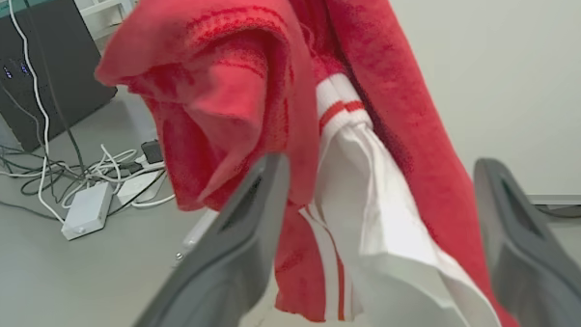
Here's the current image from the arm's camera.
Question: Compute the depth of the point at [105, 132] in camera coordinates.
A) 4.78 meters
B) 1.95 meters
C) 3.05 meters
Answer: B

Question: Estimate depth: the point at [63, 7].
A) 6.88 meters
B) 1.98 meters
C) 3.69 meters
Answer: B

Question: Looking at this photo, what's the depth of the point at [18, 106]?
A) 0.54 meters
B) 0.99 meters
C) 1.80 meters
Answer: C

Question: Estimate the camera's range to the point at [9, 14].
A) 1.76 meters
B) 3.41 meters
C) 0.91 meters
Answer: A

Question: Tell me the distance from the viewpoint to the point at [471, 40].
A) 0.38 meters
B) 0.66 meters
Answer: B

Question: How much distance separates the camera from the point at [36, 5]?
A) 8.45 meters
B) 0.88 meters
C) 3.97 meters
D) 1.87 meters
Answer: D

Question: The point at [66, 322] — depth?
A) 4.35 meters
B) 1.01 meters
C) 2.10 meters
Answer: B

